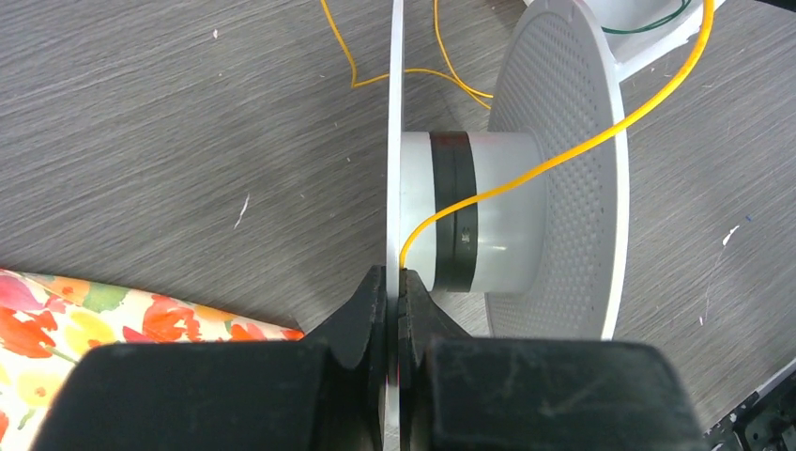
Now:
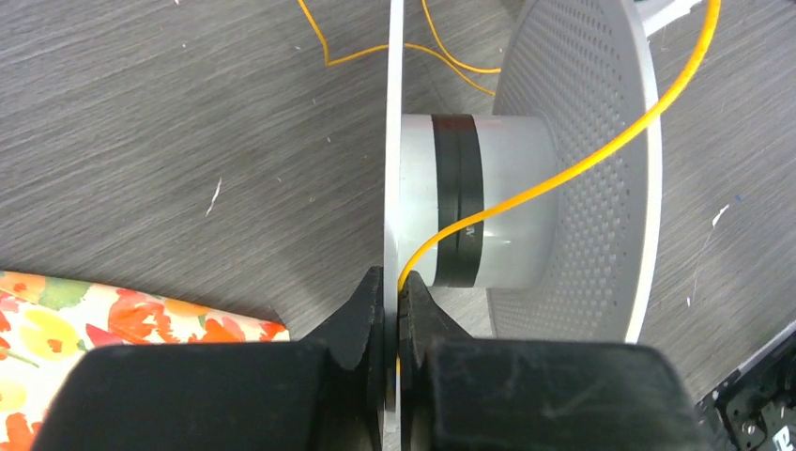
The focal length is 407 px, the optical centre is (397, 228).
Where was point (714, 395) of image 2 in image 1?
[732, 417]
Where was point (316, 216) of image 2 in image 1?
[336, 230]
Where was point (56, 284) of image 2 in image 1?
[99, 288]
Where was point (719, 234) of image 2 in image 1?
[730, 254]
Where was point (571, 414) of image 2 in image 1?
on the gripper
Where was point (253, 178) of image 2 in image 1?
[279, 195]
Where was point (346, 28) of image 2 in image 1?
[366, 58]
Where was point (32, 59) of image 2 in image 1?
[89, 88]
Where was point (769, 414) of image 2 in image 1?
[790, 439]
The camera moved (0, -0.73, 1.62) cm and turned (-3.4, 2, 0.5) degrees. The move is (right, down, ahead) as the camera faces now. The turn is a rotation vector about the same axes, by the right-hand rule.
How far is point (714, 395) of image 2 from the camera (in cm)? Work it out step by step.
In image 1: (732, 417)
Lens distortion: small
With the camera's turn undone = (732, 417) rotated by (3.4, -2, -0.5) degrees = (703, 381)
Parallax in y = 381 - 395 = -14 px
Pixels from centre = 381 - 228 = 153 px
Depth = (focal length · move down - pixels from centre · move ahead) / parallax = (407 · (-0.73) - 153 · 1.62) / (-14) = (-297.11 - 247.86) / (-14) = -544.97 / (-14) = 38.9 cm
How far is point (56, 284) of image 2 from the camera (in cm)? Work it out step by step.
In image 1: (99, 288)
Lens distortion: small
With the camera's turn undone = (99, 288) rotated by (3.4, -2, -0.5) degrees = (79, 267)
Parallax in x = 79 - 56 = 23 px
Pixels from centre = 79 - 397 = -318 px
Depth = (focal length · move right - pixels from centre · move ahead) / parallax = (407 · 0 - (-318) · 1.62) / 23 = (0 - (-515.16)) / 23 = 515.16 / 23 = 22.4 cm
